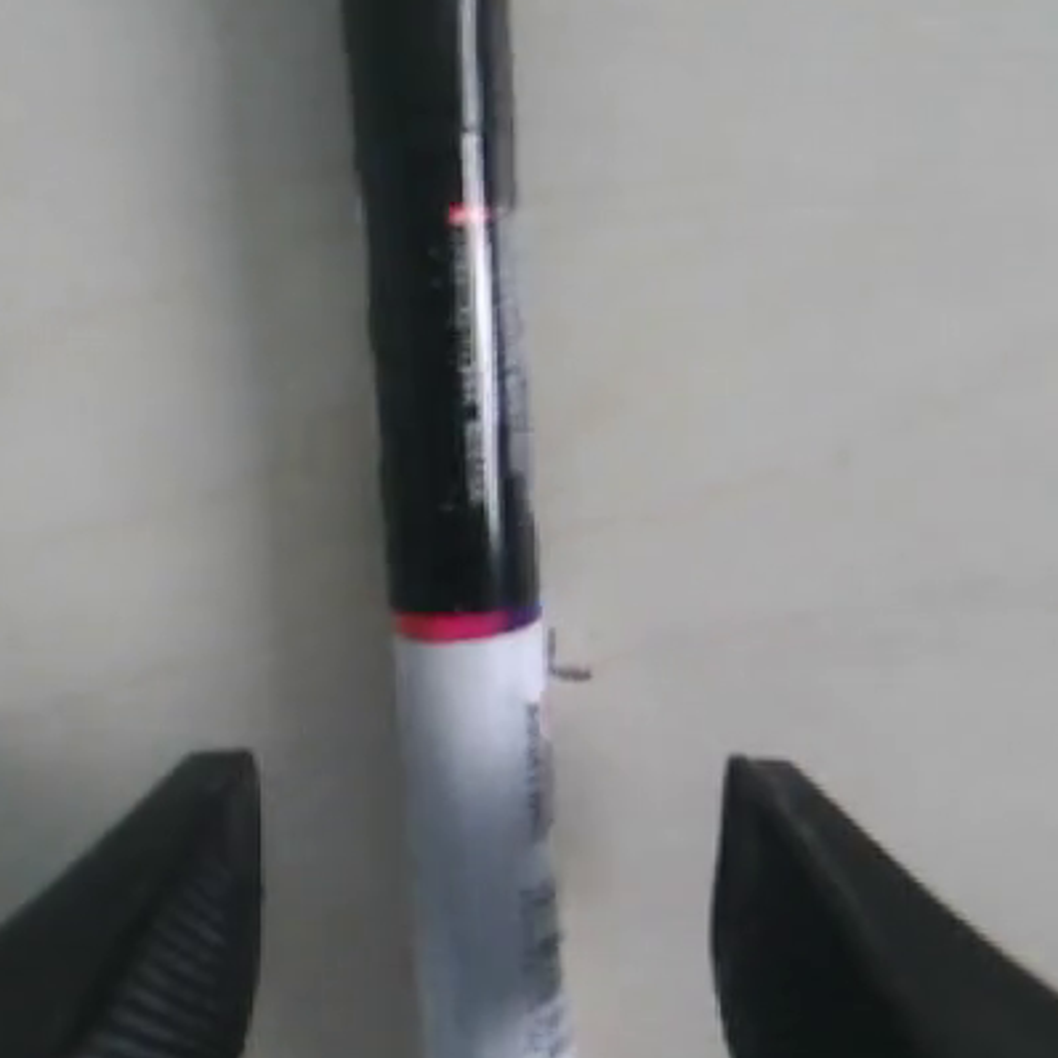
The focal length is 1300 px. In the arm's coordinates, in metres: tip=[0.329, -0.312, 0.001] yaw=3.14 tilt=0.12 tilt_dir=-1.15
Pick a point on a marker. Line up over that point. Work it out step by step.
Marker: at (466, 724)
Spot straight below the gripper: (505, 853)
Error right in the picture ≈ -0.004 m
Error up in the picture ≈ 0.013 m
Picture right, in the arm's axes = (cos(yaw), sin(yaw)) = (cos(3.14), sin(3.14)) = (-1.000, 0.002)
Picture up, in the arm's axes = (-sin(yaw), cos(yaw)) = (-0.002, -1.000)
Move = error right × picture right + error up × picture up = -0.004 × (-1.000, 0.002) + 0.013 × (-0.002, -1.000) = (0.004, -0.013) m
New position = tip + move = (0.329, -0.312) + (0.004, -0.013) = (0.333, -0.325) m
Length of the move = √(0.004² + (-0.013)²) = 0.014 m
Lined up to begin with (within 0.02 m)? 0.014 < 0.02, so yes
